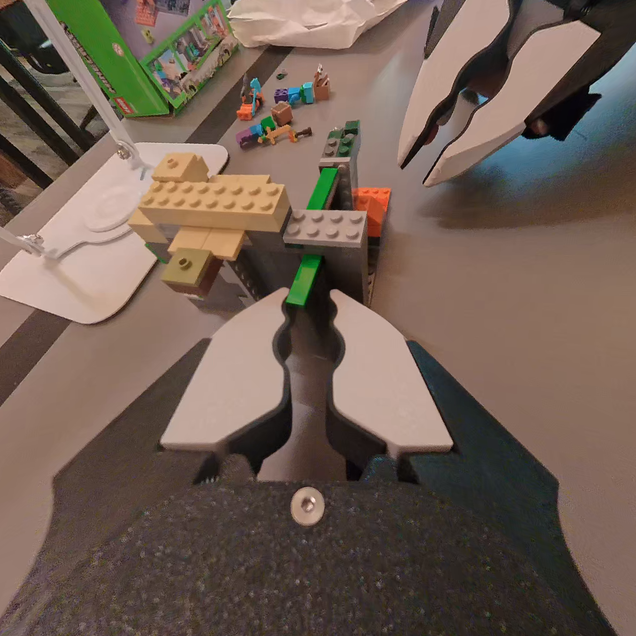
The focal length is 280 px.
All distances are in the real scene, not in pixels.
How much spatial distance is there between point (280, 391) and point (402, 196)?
208 millimetres

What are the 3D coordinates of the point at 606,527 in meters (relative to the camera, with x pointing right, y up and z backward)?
(0.120, -0.088, -0.122)

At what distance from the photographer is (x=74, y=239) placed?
26.5 cm

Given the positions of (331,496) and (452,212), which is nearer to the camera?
(331,496)

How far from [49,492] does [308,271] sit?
207mm

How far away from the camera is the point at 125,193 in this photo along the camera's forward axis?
0.279 meters

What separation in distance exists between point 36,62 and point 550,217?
8.833 feet

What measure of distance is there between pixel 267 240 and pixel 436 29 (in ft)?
0.536

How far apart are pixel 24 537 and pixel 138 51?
1.483 ft

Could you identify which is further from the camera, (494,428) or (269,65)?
(269,65)

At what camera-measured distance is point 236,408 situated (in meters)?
0.070

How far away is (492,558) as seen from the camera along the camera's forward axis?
4.5cm

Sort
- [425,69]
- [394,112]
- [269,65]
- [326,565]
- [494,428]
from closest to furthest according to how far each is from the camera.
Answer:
[326,565]
[494,428]
[425,69]
[394,112]
[269,65]

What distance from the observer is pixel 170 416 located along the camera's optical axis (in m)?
0.067

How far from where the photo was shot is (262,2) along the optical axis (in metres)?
0.397

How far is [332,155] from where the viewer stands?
14.6 centimetres

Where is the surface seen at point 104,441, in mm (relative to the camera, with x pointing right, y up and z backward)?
(-48, -27, -61)

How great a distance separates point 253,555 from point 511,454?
0.057 metres

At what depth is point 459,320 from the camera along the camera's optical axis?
17.4cm

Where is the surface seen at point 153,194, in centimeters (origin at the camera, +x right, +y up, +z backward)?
(-7.3, 5.5, -12.1)

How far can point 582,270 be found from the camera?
0.175m

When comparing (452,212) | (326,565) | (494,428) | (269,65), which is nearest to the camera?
(326,565)

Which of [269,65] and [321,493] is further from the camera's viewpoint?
[269,65]
